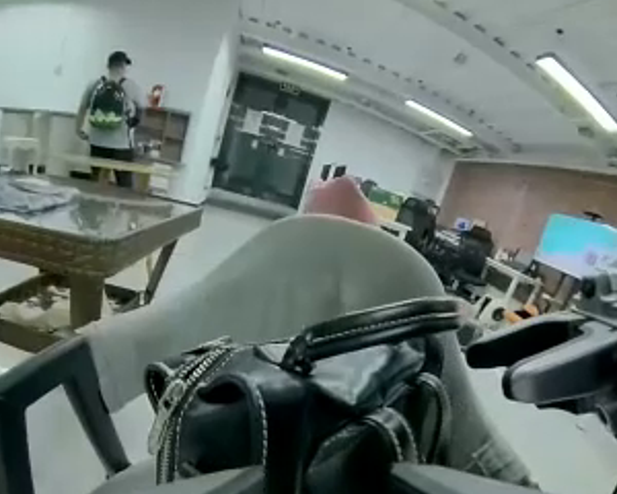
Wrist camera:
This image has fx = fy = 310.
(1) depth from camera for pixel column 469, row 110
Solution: 468.6 cm
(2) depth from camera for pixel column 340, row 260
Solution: 43.9 cm
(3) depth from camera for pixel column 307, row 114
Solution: 622.5 cm
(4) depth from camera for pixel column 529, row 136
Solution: 438.1 cm
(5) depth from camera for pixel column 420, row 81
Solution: 454.2 cm
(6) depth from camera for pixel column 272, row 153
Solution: 625.9 cm
